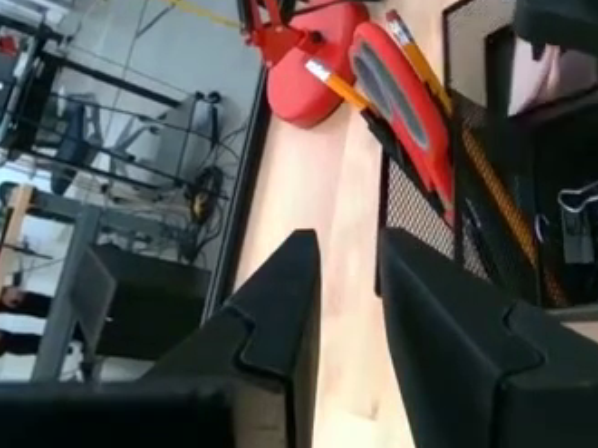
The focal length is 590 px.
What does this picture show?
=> A dark gripper reaches over a light wooden desk with a black mesh organizer holding pencils and other supplies, with a red round-based object nearby and a cluttered floor beyond the desk.
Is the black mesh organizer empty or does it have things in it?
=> The black mesh organizer has things in it.
Tell the distance of the fingers tips to the red-handled scissors @ (408, 115).
=> approximately 19.4 centimeters
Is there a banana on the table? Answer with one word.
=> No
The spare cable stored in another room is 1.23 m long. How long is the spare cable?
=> 1.23 m long
